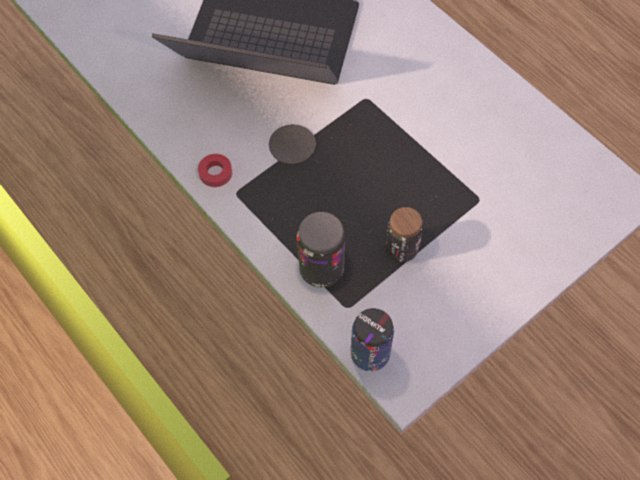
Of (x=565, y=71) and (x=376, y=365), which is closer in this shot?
(x=376, y=365)

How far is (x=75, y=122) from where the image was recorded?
262.0 cm

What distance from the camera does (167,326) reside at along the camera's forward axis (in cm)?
231.3

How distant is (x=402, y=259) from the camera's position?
1605 millimetres

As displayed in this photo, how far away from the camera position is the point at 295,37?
6.089 feet

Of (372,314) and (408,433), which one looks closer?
(372,314)

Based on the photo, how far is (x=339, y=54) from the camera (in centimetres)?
183.5

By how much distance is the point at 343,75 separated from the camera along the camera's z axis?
1.824 m

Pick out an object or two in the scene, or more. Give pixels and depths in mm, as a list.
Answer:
- laptop (272, 34): 1860 mm

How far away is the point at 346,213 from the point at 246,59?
35.2 centimetres

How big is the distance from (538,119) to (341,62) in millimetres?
416

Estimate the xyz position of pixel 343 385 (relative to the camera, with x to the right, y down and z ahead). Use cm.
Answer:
(5.9, 36.7, 223.4)

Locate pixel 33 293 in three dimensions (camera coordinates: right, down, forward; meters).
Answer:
(-0.764, 0.143, 2.360)

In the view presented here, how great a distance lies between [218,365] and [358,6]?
3.155 ft

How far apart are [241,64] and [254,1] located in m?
0.200

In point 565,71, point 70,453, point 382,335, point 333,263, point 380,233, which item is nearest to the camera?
point 382,335

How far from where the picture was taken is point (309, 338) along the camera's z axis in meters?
2.294

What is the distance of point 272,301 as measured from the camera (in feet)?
7.691
